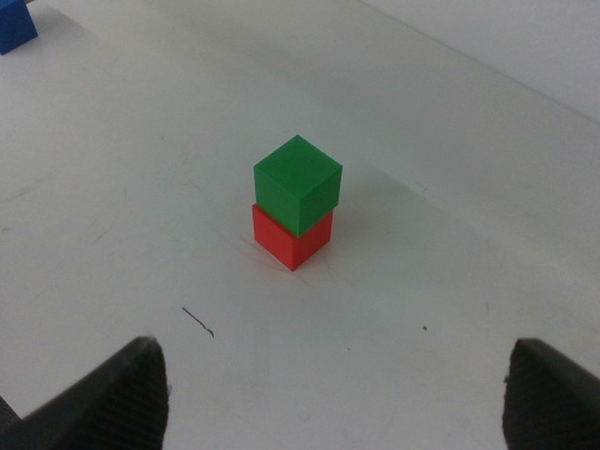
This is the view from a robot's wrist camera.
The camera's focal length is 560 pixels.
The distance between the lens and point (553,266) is 51.7 cm.
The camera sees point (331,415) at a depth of 43.5 cm.
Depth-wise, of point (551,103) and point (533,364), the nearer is point (533,364).
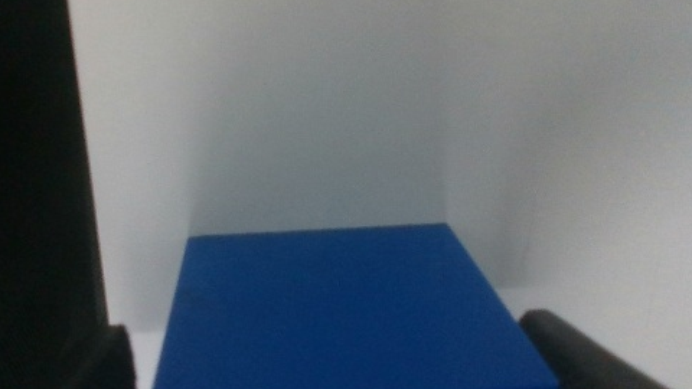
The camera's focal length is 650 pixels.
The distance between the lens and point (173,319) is 10.5 cm.
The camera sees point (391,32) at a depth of 13.1 cm.
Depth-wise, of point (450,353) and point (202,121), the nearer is point (450,353).
